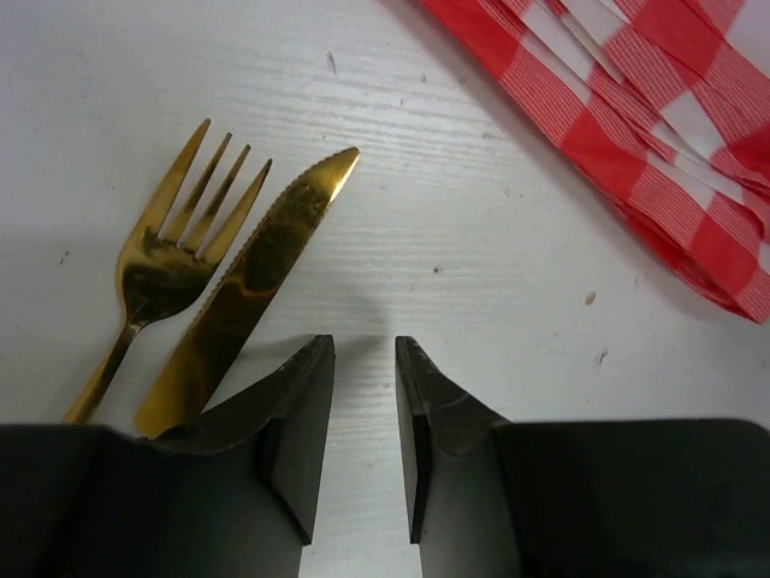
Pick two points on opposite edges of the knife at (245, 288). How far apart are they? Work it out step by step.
Physical span: about 1.6 cm
Edge pixels: (223, 274), (269, 304)
Span in pixels = sqrt((269 - 223)^2 + (304 - 274)^2) = 55 px
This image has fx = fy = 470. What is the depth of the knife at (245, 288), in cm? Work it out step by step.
Distance = focal length * physical span / span in pixels = 470 * 1.6 / 55 = 13.7 cm
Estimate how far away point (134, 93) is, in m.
0.123
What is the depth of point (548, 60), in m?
0.153
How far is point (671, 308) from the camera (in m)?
0.207
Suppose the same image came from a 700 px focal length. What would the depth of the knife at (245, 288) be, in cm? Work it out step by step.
Distance = focal length * physical span / span in pixels = 700 * 1.6 / 55 = 20.4 cm
